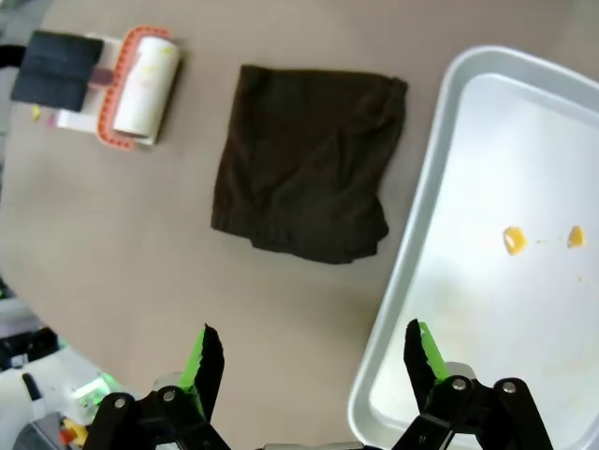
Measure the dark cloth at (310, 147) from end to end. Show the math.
Physical size ≈ 16.6 cm
Edges: (294, 255), (322, 70)
Apparent size = sqrt((322 - 294)^2 + (255 - 70)^2) = 187 px
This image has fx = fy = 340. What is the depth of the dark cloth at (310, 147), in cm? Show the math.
Depth = focal length * physical size / apparent size = 340 * 16.6 / 187 = 30.2 cm
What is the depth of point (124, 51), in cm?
29.5
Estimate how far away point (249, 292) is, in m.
0.321
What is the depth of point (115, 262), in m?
0.385
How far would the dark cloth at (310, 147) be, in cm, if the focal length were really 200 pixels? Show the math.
Depth = focal length * physical size / apparent size = 200 * 16.6 / 187 = 17.8 cm
